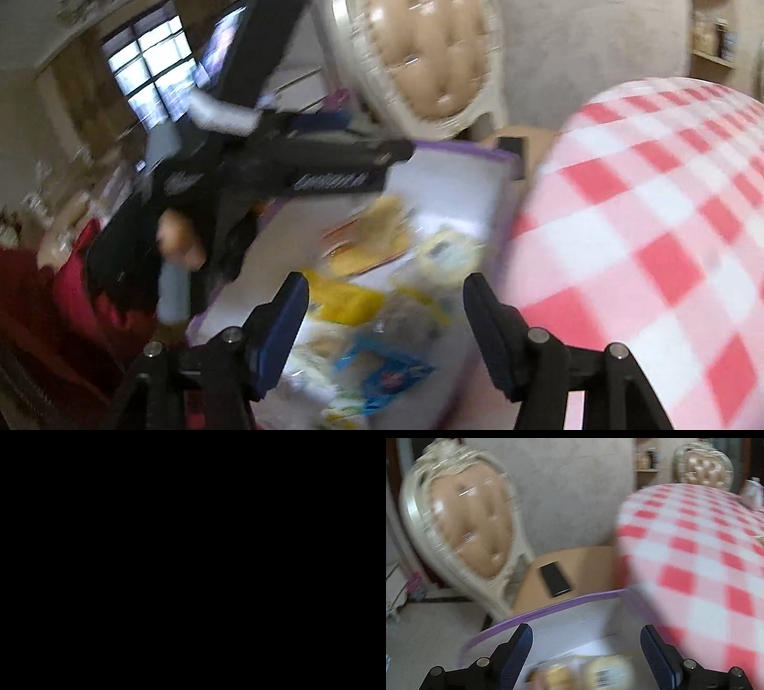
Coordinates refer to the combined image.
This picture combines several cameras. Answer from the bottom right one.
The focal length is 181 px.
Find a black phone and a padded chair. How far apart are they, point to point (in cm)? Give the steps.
Black phone: at (555, 579), depth ≈ 60.5 cm
Padded chair: at (472, 529), depth ≈ 39.7 cm
Offset across the image ≈ 23.9 cm
Depth offset = 60.5 - 39.7 = 20.8 cm
Distance = √(offset across the image² + depth offset²) = √(23.9² + 20.8²) = 31.7 cm
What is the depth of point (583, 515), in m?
1.08
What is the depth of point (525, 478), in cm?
89.5
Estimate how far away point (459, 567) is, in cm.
35.0
